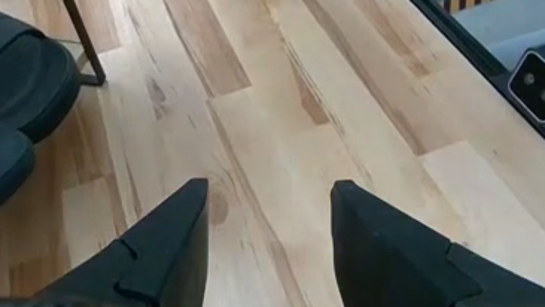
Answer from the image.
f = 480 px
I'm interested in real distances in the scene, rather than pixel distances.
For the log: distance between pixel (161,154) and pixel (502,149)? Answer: Roughly 10.6 in in a straight line.
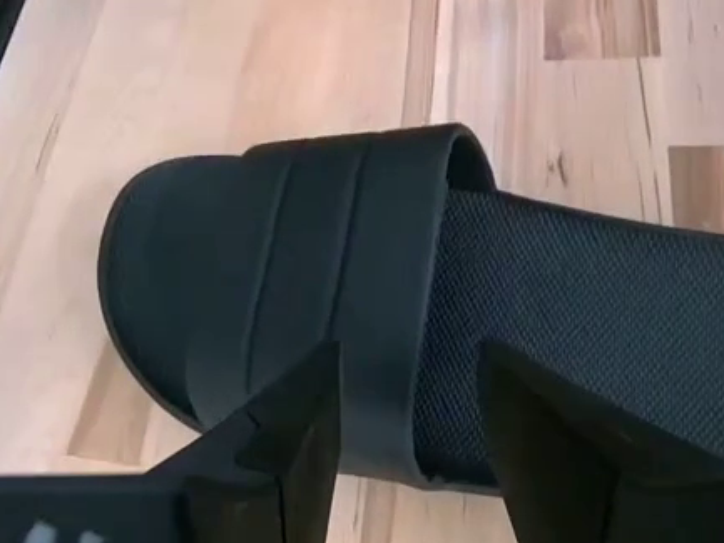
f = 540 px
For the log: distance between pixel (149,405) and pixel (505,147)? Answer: Roughly 6.5 in in a straight line.
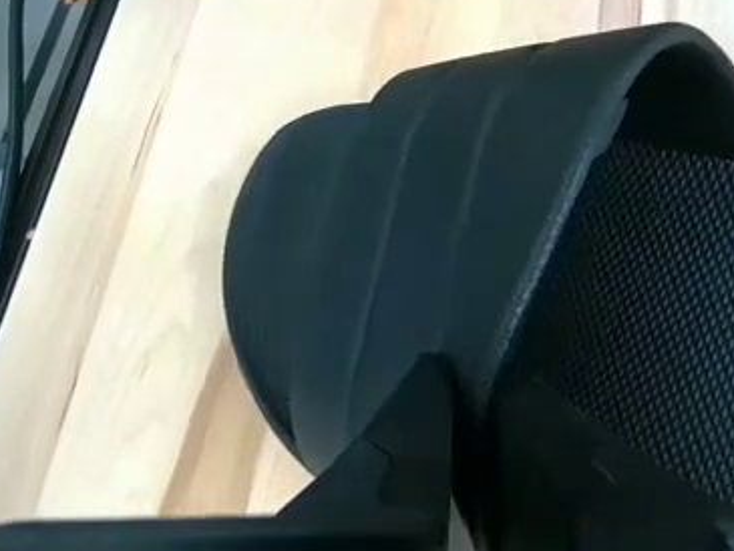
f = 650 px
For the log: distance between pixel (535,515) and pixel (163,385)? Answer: Roughly 6.4 in in a straight line.
